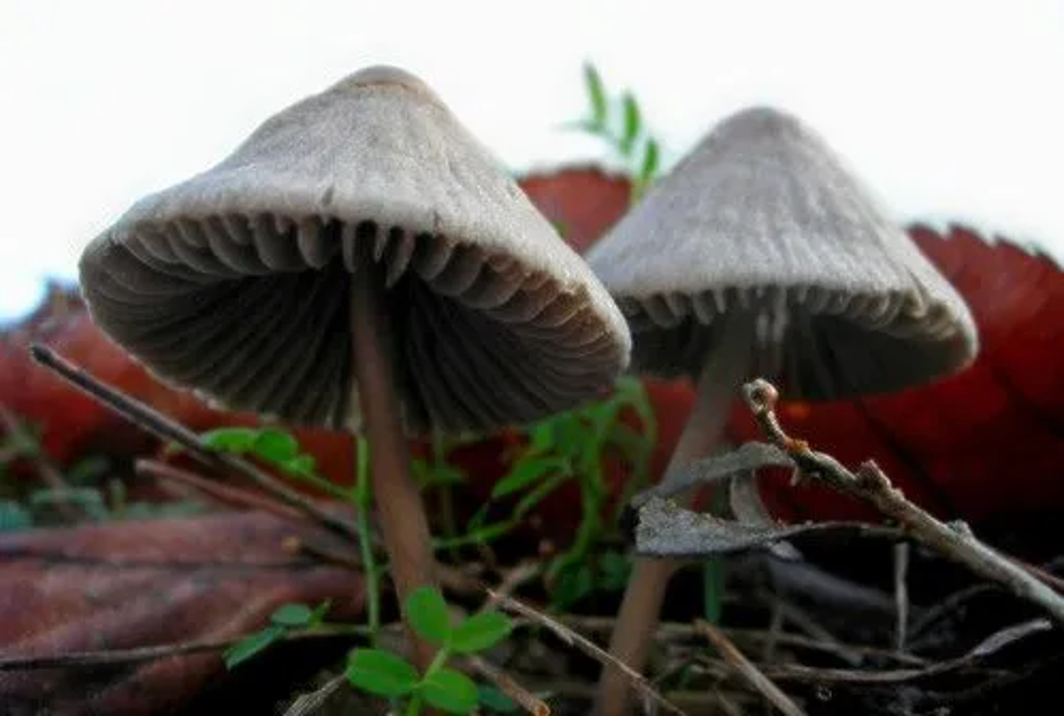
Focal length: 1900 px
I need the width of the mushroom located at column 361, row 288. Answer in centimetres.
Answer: ~2.7 cm.
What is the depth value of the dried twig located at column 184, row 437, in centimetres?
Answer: ~9.7 cm.
